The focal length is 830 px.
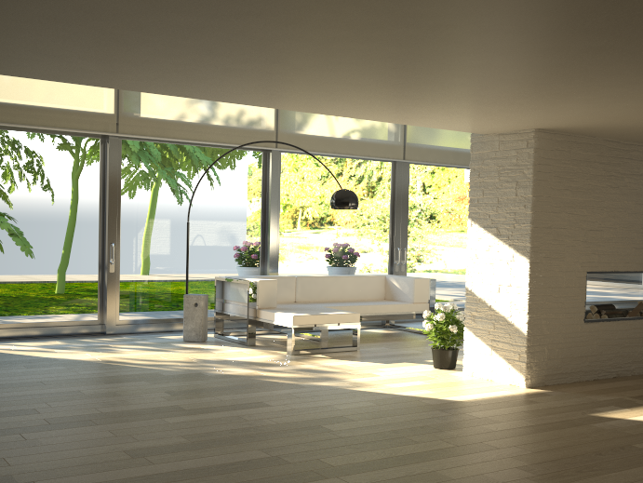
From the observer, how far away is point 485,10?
3.01 meters

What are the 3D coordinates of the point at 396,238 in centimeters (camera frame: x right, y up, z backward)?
(97, 3, -1060)

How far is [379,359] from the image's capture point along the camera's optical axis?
7.44 meters

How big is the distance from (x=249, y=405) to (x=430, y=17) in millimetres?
3058

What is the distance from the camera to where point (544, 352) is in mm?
6276

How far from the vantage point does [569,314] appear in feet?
21.1

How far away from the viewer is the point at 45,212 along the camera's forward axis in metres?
8.41

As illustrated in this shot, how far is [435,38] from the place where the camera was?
11.3 ft

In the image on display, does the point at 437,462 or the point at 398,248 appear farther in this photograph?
the point at 398,248

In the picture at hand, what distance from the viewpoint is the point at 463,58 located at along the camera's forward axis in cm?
381

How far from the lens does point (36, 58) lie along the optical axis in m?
4.12

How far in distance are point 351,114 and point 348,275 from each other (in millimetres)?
4095

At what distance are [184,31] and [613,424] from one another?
136 inches

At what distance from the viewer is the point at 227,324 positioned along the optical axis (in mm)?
9400

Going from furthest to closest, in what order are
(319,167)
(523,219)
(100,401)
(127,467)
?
(319,167) → (523,219) → (100,401) → (127,467)

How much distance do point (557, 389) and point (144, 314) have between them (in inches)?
182

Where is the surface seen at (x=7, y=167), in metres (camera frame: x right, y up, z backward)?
(-3.08, 0.73, -8.22)

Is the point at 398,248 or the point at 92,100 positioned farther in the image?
the point at 398,248

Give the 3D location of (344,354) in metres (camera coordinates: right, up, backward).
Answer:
(0.22, -1.06, -7.73)

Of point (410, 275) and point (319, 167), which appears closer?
point (319, 167)

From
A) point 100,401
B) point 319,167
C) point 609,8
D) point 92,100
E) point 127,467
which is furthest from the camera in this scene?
point 319,167

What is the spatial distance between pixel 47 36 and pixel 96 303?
5.43 metres

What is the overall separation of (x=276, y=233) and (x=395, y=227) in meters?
1.74
